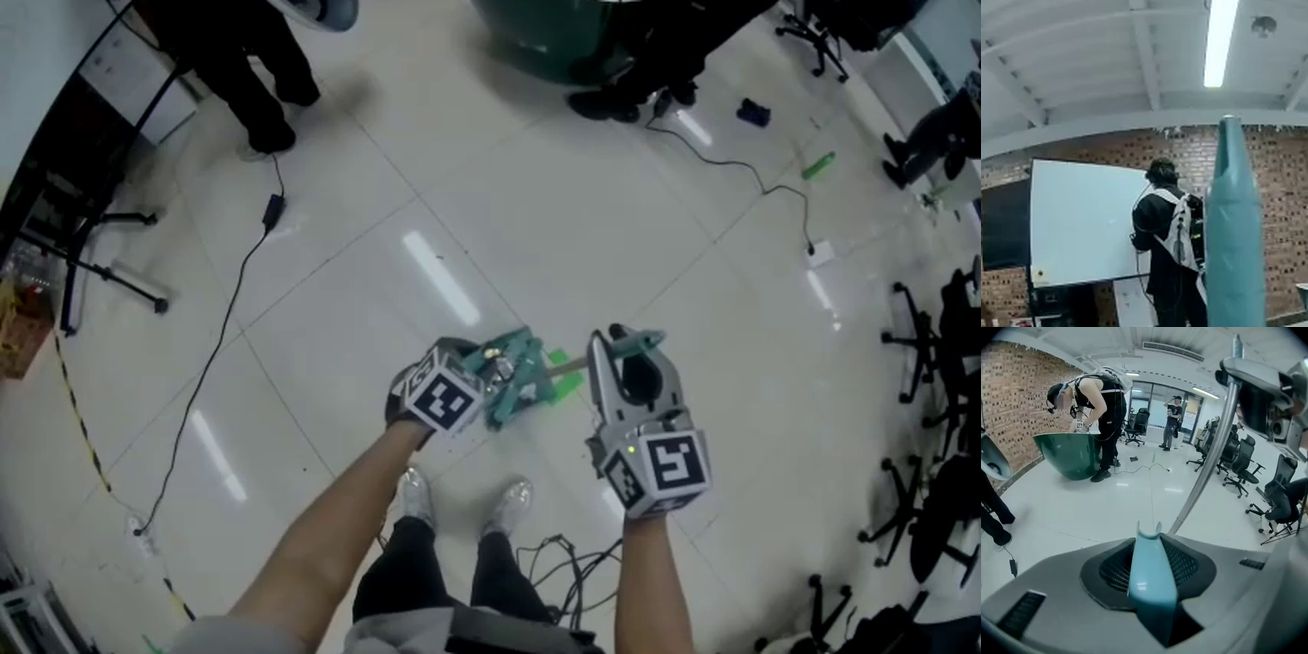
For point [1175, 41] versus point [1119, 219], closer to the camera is point [1119, 219].
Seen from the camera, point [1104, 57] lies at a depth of 7.9 feet.
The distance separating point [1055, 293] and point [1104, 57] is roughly 7.1 feet.
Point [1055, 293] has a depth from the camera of 5.9 feet.
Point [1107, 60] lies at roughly 8.0 feet from the camera.
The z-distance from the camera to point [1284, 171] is 7.5 feet.
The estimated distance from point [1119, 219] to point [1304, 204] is 6.4 feet.
